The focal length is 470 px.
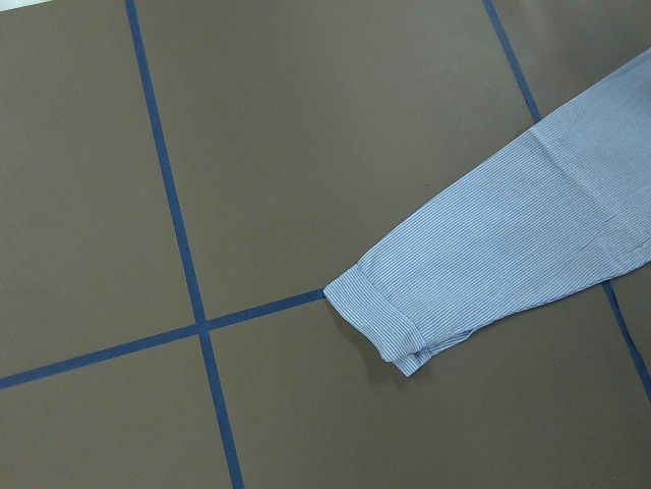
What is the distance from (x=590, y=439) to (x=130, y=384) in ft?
1.420

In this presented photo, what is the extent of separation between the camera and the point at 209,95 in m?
0.508

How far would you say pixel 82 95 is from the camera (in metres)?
0.502

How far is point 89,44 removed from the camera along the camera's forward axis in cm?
51.6

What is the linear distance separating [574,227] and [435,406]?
23.5 centimetres

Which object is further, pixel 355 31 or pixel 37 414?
pixel 355 31

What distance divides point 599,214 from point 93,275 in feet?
1.699

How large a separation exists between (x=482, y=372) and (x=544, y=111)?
0.293m

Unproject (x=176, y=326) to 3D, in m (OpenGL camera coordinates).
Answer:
(-0.142, -0.075, -0.451)

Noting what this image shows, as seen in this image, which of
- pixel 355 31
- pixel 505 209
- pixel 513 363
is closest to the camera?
pixel 513 363

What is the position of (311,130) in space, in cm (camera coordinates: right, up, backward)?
(-1.5, 12.4, -50.4)

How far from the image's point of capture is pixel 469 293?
46.9cm

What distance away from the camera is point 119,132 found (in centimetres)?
49.4

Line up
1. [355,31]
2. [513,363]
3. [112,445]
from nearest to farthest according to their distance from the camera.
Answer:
1. [112,445]
2. [513,363]
3. [355,31]

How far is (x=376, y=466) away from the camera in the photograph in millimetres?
431

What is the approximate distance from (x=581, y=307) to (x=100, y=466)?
47.9cm

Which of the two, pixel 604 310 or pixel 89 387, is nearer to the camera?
pixel 89 387

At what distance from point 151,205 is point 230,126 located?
0.380 ft

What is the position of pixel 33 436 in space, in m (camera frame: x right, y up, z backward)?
(-0.264, -0.170, -0.423)

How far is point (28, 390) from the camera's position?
0.432 meters

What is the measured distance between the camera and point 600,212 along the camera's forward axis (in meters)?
0.496

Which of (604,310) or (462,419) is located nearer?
(462,419)

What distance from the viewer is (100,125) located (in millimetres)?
495
